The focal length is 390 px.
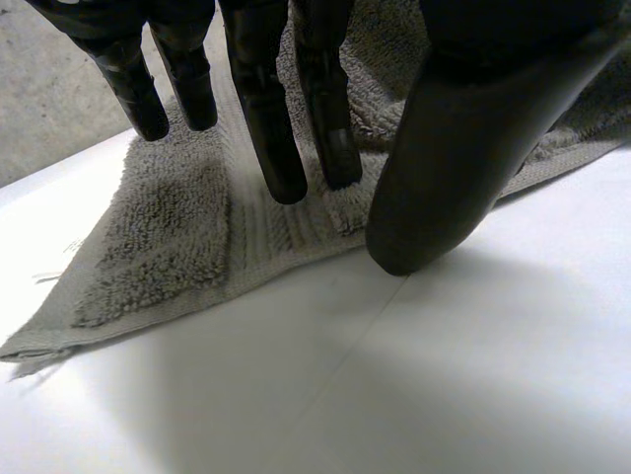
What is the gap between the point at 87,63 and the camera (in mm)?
508

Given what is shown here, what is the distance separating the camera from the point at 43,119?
1.584 feet

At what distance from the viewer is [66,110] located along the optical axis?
0.50m

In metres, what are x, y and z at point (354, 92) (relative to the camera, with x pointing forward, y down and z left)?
(0.160, -0.061, -0.016)

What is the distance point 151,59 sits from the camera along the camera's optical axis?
0.57 metres

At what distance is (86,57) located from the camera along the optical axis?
1.663 feet

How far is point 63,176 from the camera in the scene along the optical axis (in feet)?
1.29

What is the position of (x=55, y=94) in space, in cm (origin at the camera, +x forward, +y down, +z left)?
(48.8, -18.6, 33.2)

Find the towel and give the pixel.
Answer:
[169, 231]

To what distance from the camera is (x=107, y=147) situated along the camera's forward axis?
1.552 feet

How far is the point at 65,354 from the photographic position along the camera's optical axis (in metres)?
0.11
